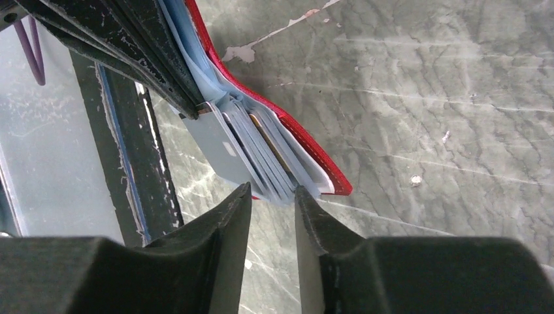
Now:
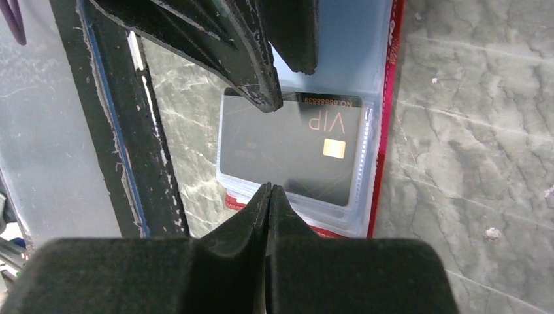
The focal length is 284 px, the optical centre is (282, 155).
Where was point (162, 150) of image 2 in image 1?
[160, 159]
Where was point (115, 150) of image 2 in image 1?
[120, 166]
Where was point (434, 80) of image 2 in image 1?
[356, 68]
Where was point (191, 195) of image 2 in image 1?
[186, 195]
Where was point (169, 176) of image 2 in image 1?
[167, 182]
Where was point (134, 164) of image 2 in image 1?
[137, 177]
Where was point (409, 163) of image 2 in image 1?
[349, 134]
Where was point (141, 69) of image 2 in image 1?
[142, 93]
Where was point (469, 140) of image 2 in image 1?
[386, 109]
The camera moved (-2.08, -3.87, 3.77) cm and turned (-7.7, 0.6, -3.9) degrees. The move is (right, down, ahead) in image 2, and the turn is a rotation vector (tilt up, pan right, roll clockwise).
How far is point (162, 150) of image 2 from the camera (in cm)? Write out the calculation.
Match in image 1: (160, 159)
Lens distortion: small
Without the rotation = (160, 159) rotated by (7.7, -0.6, 3.9) degrees = (157, 112)
Parallax in y = 112 − 150 = -38 px
Pixels from centre = 112 − 155 = -43 px
Depth = (focal length × move down − pixels from centre × move ahead) ÷ parallax = (284 × (-3.87) − (-43) × 3.77) ÷ (-38) = (-1099.08 − (-162.11)) ÷ (-38) = -936.97 ÷ (-38) = 24.7 cm
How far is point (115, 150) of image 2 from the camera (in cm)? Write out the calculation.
Match in image 1: (120, 166)
Lens distortion: small
Without the rotation = (120, 166) rotated by (7.7, -0.6, 3.9) degrees = (116, 116)
Parallax in y = 116 − 150 = -34 px
Pixels from centre = 116 − 155 = -39 px
Depth = (focal length × move down − pixels from centre × move ahead) ÷ parallax = (284 × (-3.87) − (-39) × 3.77) ÷ (-34) = (-1099.08 − (-147.03)) ÷ (-34) = -952.05 ÷ (-34) = 28.0 cm
